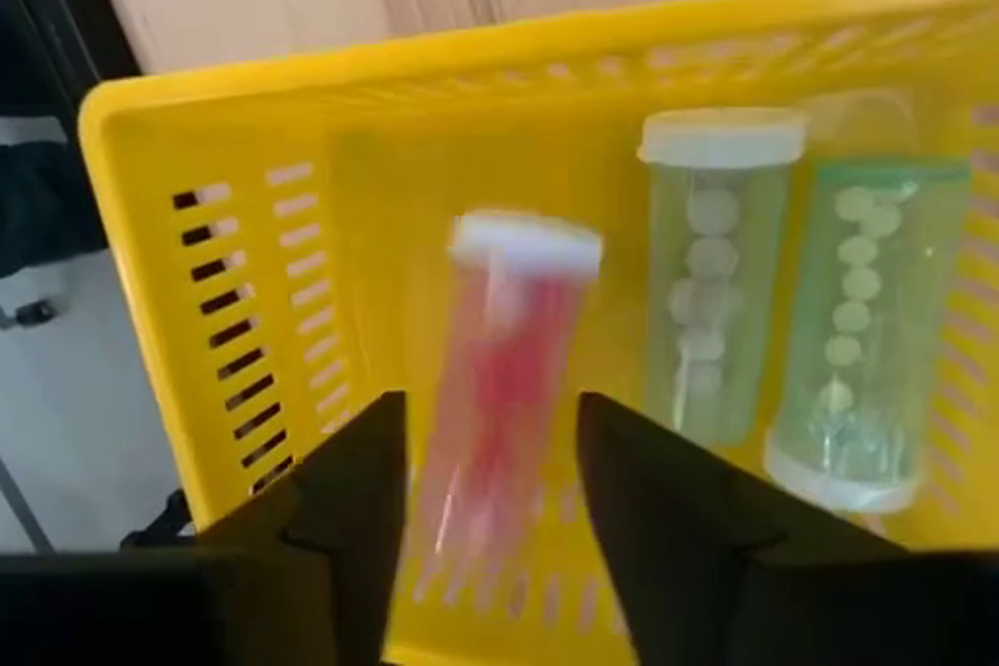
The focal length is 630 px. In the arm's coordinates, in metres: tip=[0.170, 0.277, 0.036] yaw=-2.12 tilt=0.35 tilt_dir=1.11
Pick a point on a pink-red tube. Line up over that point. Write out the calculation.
Pink-red tube: at (490, 387)
Where the gripper would land: (521, 386)
Offset right in the image ≈ -0.006 m
Offset up in the image ≈ -0.001 m
Image right, in the arm's axes = (cos(yaw), sin(yaw)) = (cos(-2.12), sin(-2.12)) = (-0.522, -0.853)
Image up, in the arm's axes = (-sin(yaw), cos(yaw)) = (0.853, -0.522)
Move = offset right × image right + offset up × image up = -0.006 × (-0.522, -0.853) + (-0.001) × (0.853, -0.522) = (0.002, 0.006) m
Target = tip + move = (0.170, 0.277) + (0.002, 0.006) = (0.172, 0.283) m
Length of the move = √(0.002² + 0.006²) = 0.006 m
Lined up already (within 0.02 m)? 0.006 < 0.02, so yes
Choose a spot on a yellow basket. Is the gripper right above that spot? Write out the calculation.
Yellow basket: at (210, 259)
Where the gripper would land: (521, 386)
Offset right in the image ≈ -0.061 m
Offset up in the image ≈ 0.021 m
Image right, in the arm's axes = (cos(yaw), sin(yaw)) = (cos(-2.12), sin(-2.12)) = (-0.522, -0.853)
Image up, in the arm's axes = (-sin(yaw), cos(yaw)) = (0.853, -0.522)
Move = offset right × image right + offset up × image up = -0.061 × (-0.522, -0.853) + 0.021 × (0.853, -0.522) = (0.050, 0.041) m
Target = tip + move = (0.170, 0.277) + (0.050, 0.041) = (0.220, 0.318) m
Length of the move = √(0.050² + 0.041²) = 0.065 m
Lined up (within 0.02 m)? 0.065 ≥ 0.02, so no
